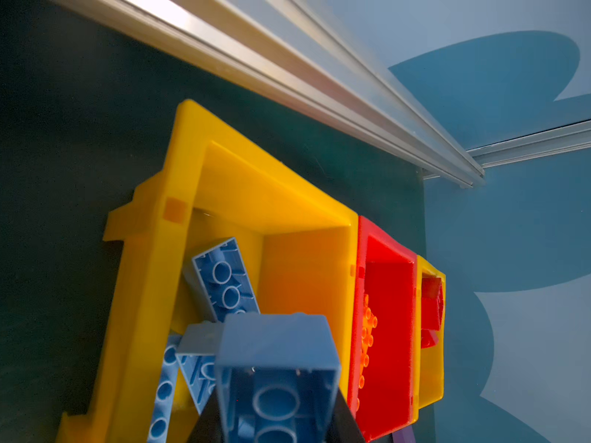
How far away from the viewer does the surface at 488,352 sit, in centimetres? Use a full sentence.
The distance from the camera to the surface at 488,352 is 55.0 centimetres.
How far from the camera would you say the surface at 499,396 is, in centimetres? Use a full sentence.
The camera is separated from the surface at 499,396 by 53.6 centimetres.
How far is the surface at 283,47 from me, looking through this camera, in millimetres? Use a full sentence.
The z-distance from the camera to the surface at 283,47 is 111 millimetres.
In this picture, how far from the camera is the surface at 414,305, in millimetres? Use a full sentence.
Looking through the camera, the surface at 414,305 is about 235 millimetres away.
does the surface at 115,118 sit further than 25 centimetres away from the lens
No.
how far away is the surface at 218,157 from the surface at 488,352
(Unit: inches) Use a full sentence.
Going straight from the surface at 488,352 to the surface at 218,157 covers 27.1 inches.
